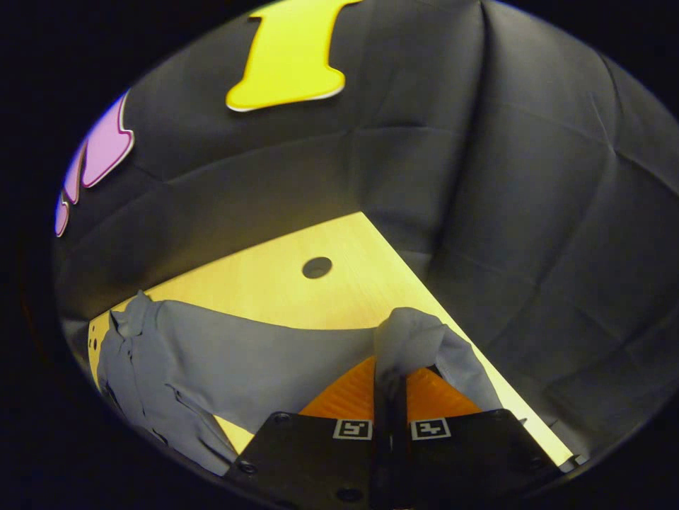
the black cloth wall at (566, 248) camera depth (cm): 29.6
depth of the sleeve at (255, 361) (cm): 26.6
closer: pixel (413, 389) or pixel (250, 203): pixel (413, 389)
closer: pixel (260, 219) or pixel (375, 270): pixel (375, 270)
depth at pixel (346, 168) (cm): 43.2
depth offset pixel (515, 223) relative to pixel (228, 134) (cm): 9.1
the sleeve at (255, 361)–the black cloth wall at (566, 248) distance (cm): 61.9
